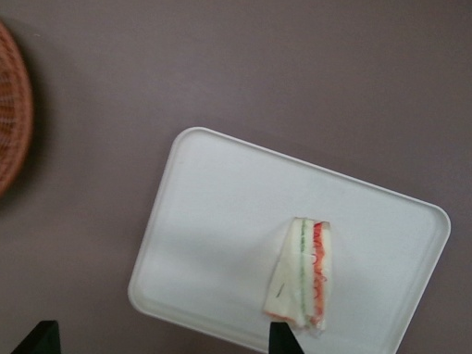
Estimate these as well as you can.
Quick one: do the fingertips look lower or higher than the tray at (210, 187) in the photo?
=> Lower.
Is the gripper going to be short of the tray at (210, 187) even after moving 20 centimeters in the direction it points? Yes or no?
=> Yes.
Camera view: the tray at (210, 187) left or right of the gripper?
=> Right.
